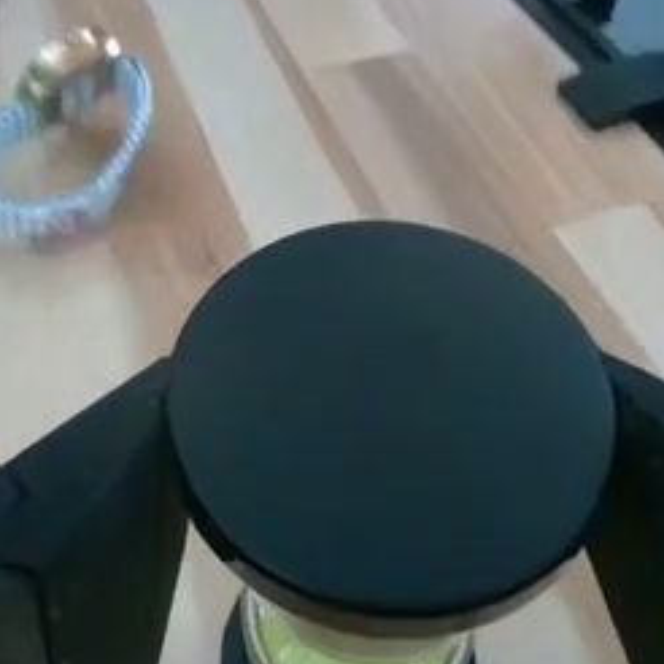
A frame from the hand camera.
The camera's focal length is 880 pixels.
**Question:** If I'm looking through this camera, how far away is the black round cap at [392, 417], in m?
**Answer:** 0.086

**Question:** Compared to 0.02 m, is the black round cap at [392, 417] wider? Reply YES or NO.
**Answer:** YES.

